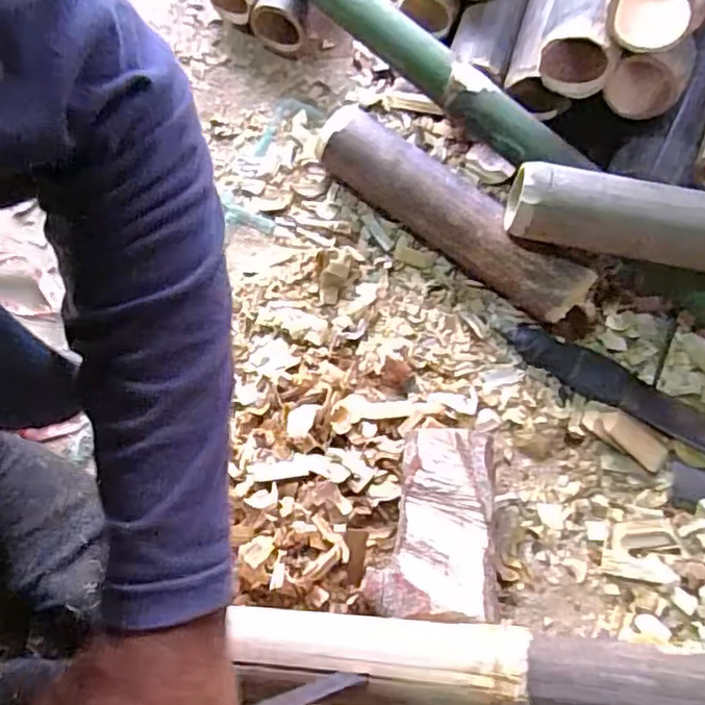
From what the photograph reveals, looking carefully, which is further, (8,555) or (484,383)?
(484,383)

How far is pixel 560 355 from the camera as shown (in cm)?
57.6

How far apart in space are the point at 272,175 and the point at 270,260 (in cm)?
8.8

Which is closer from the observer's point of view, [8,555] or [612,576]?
[8,555]

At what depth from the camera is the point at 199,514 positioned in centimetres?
30.1

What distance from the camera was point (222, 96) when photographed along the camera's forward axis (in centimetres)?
65.1

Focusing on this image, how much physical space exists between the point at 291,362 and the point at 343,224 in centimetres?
14.0

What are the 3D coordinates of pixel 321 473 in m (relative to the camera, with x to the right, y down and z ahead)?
(-0.026, 0.096, 0.521)

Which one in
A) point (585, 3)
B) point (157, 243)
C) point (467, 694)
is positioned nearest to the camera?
point (157, 243)

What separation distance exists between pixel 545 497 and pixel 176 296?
15.04 inches

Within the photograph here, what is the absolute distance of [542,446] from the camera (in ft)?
1.847

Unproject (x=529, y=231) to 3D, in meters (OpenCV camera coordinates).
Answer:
(0.139, -0.095, 0.536)

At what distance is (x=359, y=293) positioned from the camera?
0.593 metres

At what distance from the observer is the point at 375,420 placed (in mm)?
551

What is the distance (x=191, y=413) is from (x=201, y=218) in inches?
3.43

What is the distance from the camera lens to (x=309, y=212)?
24.08 inches

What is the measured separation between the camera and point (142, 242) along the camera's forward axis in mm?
279

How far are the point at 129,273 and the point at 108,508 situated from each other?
10.5 centimetres

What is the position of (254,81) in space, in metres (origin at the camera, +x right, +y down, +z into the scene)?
(-0.098, -0.266, 0.661)

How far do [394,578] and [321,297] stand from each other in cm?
24.4

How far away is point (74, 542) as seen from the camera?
45.3 cm

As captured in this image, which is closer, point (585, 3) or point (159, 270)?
point (159, 270)

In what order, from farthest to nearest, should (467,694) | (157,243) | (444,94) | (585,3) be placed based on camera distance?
(444,94) → (585,3) → (467,694) → (157,243)
